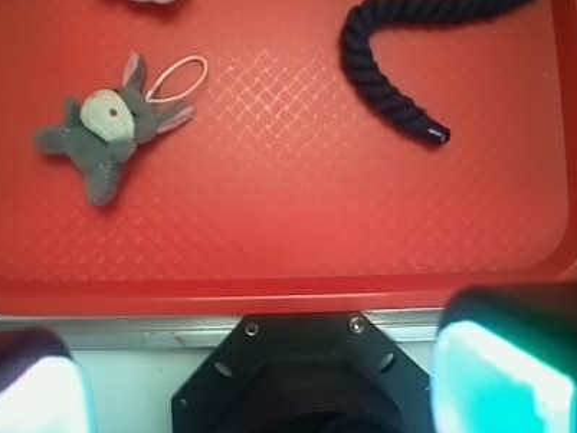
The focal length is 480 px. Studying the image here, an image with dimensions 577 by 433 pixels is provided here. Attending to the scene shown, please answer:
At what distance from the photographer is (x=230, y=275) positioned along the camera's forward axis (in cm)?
28.7

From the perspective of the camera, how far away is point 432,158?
0.295 m

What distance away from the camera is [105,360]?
0.928 ft

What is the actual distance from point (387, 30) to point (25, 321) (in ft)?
0.937

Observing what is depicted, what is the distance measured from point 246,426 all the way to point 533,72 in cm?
27.0

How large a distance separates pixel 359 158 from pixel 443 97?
6.7cm

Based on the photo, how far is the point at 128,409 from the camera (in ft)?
0.933

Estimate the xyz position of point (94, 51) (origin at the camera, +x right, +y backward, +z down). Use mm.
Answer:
(-120, -280, -102)

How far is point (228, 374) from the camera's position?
0.277 meters

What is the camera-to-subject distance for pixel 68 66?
280mm

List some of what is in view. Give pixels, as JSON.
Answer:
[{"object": "dark blue rope", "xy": [432, 9]}]

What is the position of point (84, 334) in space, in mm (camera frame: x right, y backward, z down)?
(-123, -282, 72)

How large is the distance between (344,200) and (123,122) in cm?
13.6

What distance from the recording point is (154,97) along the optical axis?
28.2 cm

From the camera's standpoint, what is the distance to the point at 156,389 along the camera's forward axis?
28.6 cm
